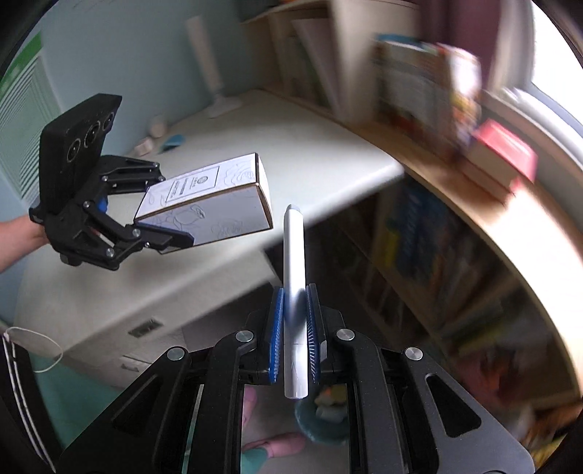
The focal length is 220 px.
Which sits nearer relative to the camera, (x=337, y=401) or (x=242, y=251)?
(x=242, y=251)

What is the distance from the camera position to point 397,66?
0.271m

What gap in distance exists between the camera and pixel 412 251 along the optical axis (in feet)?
1.634

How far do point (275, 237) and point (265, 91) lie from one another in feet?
1.955

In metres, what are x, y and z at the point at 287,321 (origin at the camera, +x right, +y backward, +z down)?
(-0.004, -0.115, 0.045)

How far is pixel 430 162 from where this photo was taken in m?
0.309

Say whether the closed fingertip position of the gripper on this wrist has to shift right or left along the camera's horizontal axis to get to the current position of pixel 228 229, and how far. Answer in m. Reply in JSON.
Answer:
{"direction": "left", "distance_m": 0.051}

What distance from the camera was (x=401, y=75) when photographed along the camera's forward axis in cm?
27.8

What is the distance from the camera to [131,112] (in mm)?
539

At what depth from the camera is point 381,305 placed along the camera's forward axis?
0.795m

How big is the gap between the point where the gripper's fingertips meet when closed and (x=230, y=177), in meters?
0.094

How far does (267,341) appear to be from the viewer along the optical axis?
0.077m

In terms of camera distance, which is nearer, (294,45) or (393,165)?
(393,165)

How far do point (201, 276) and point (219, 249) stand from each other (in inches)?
1.55

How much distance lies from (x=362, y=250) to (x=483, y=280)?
15.60 inches

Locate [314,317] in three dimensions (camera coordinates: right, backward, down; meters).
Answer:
(0.009, -0.092, 0.034)

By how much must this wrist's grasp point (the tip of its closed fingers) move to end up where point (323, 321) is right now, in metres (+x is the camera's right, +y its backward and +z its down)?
(0.011, 0.040, -0.001)

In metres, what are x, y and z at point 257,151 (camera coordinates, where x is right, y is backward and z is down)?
(-0.066, -0.379, -0.155)

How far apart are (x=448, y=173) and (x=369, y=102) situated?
8.21 inches

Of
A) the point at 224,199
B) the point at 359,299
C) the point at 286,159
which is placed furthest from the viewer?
the point at 359,299

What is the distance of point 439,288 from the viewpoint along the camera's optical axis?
466 mm

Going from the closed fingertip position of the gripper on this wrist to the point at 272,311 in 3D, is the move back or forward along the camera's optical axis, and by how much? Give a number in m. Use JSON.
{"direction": "back", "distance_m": 0.032}

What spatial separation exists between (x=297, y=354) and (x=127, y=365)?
771 mm

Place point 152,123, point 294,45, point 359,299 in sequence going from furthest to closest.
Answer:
point 359,299, point 152,123, point 294,45

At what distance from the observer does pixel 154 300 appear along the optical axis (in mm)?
237

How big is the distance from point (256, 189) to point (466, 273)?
37.6cm

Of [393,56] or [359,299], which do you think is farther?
[359,299]
